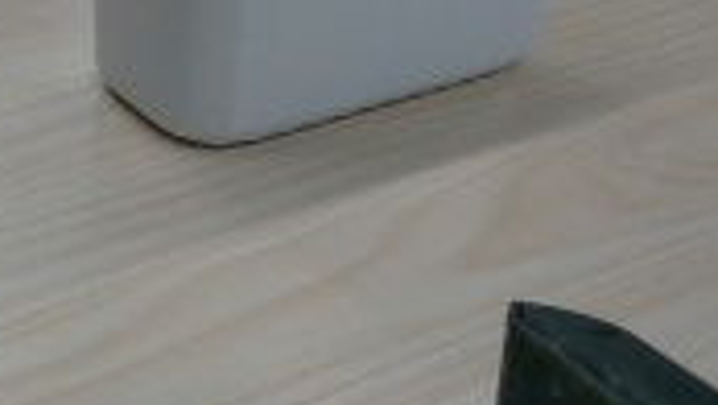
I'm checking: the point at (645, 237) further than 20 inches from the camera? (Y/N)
N
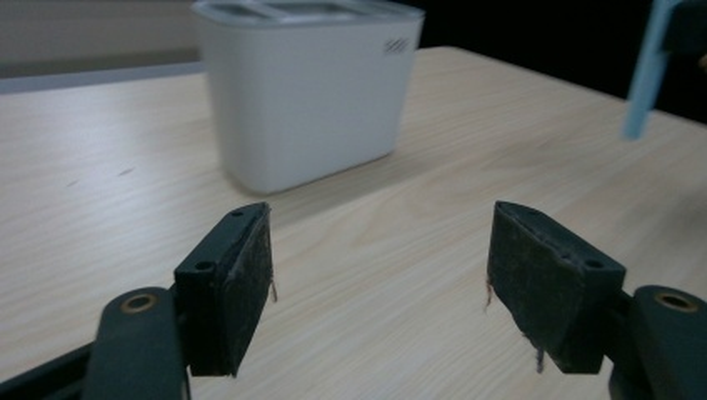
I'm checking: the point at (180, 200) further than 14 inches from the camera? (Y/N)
N
